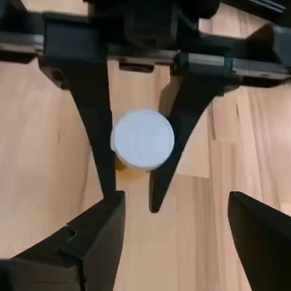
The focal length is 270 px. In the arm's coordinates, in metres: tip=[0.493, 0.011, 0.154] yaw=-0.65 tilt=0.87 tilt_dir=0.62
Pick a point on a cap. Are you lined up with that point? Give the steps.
Cap: pixel (142, 139)
Where the gripper would land if it went straight down: (107, 249)
Offset right in the picture ≈ -0.017 m (as if seen from straight overhead; perspective puts the point's pixel right of the landing spot)
Offset up in the picture ≈ 0.025 m
Picture right, in the arm's axes = (cos(yaw), sin(yaw)) = (cos(-0.65), sin(-0.65)) = (0.796, -0.605)
Picture up, in the arm's axes = (-sin(yaw), cos(yaw)) = (0.605, 0.796)
Move = offset right × picture right + offset up × picture up = -0.017 × (0.796, -0.605) + 0.025 × (0.605, 0.796) = (0.002, 0.030) m
Target = tip + move = (0.493, 0.011) + (0.002, 0.030) = (0.495, 0.041) m
Length of the move = √(0.002² + 0.030²) = 0.030 m
Lined up (within 0.02 m)? 0.030 ≥ 0.02, so no
